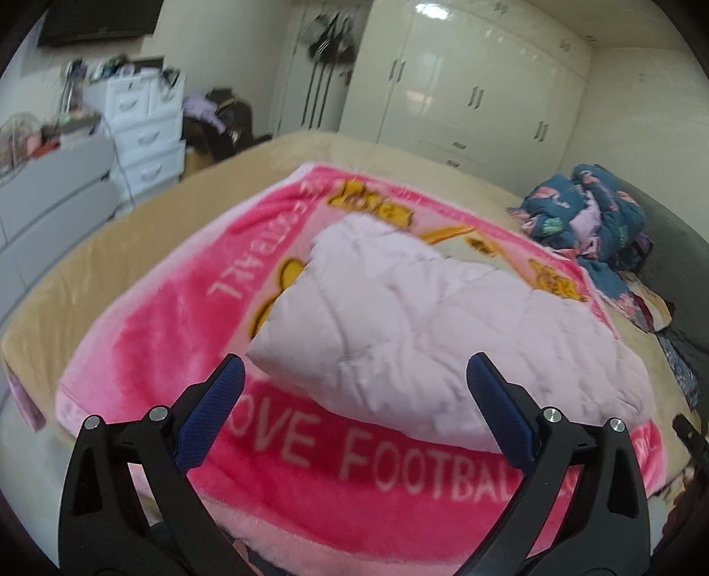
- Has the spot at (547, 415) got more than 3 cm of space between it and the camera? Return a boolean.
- True
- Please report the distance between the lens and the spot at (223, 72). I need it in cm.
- The spot at (223, 72) sits about 164.0 cm away.
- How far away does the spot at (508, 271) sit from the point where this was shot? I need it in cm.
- It's 61.5 cm away.
